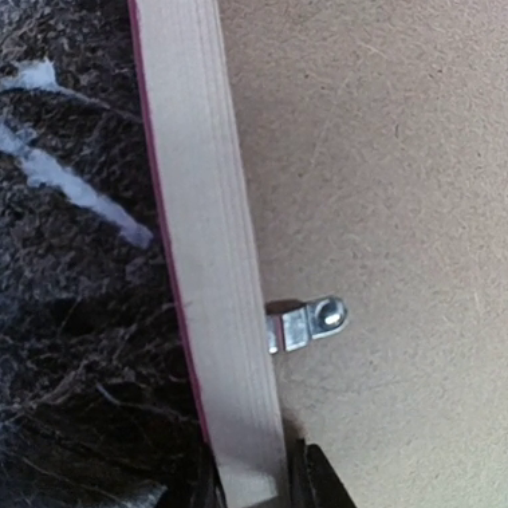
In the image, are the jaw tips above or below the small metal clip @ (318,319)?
Below.
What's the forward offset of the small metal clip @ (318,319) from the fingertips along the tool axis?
Approx. 0.02m.
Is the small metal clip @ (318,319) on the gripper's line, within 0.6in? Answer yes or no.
No
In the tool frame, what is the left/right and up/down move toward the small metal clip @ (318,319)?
Right by 0.01m, up by 0.03m.
